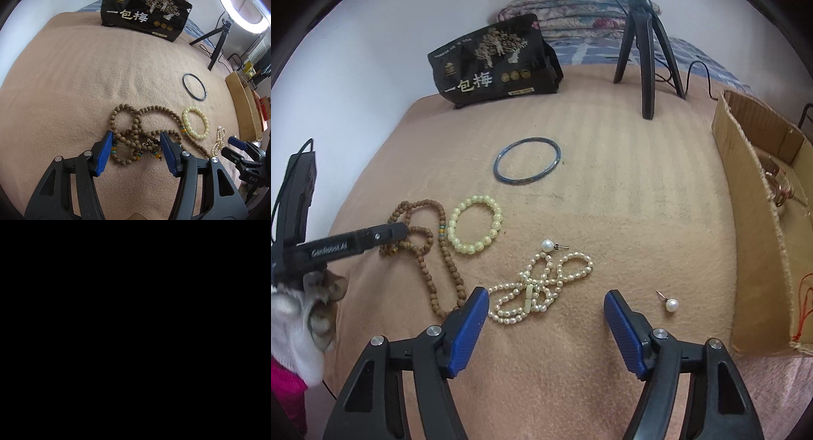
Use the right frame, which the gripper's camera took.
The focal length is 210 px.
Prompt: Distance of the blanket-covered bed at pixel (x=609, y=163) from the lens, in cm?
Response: 17.8 centimetres

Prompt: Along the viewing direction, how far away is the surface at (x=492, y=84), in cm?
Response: 28.4 centimetres

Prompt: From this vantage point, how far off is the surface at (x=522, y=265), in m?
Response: 0.149 metres

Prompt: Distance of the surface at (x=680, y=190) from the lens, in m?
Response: 0.147 metres

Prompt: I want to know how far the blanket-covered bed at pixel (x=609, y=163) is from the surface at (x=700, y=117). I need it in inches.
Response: 7.2 inches

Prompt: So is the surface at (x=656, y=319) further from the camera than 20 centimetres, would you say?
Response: No

